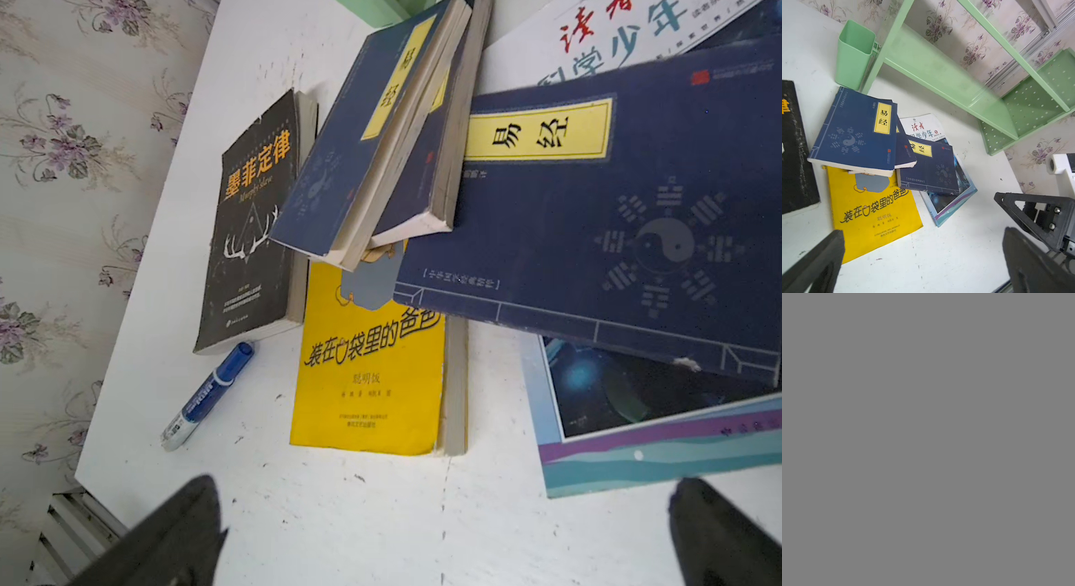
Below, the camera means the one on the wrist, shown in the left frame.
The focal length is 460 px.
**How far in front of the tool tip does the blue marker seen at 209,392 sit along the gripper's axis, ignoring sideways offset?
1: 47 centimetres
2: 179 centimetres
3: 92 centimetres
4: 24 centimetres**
4

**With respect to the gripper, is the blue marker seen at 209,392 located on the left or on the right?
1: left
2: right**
1

